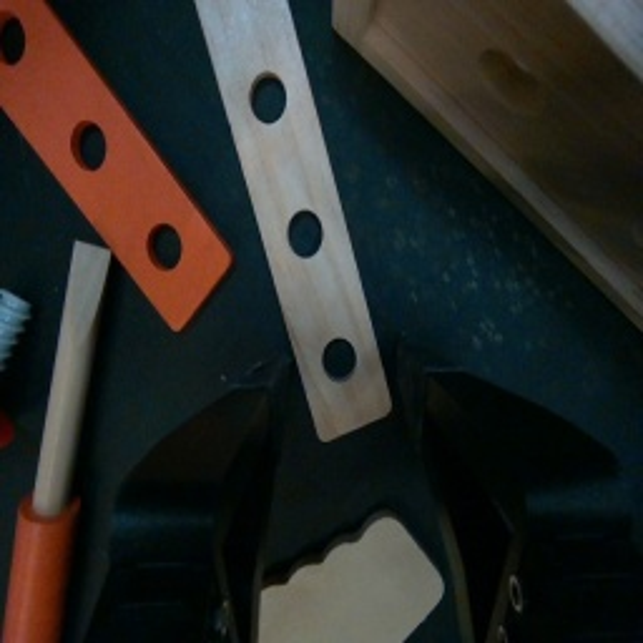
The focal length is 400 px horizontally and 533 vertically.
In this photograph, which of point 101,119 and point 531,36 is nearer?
point 531,36

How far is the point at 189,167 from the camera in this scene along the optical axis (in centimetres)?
13.7

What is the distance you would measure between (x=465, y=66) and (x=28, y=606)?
0.195 metres

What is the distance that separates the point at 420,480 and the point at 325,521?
0.126ft

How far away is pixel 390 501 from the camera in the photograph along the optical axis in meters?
0.151

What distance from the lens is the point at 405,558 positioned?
0.149m

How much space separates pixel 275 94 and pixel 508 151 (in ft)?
0.251

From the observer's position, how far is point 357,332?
0.459 ft

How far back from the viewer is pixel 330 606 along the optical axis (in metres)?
0.152

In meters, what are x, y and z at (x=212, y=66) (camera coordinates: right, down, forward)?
(-0.038, -0.064, 0.132)

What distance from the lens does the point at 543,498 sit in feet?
0.232

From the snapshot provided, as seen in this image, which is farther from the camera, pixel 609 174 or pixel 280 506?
pixel 280 506

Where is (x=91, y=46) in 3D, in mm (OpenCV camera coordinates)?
(-79, -70, 133)

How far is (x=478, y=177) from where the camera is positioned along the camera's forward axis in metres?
0.135

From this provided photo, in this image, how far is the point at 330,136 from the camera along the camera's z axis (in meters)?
0.135

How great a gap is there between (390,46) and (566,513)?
0.103m

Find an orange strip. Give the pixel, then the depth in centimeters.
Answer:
[104, 164], 13.2 centimeters

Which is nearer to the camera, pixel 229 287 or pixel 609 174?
pixel 609 174
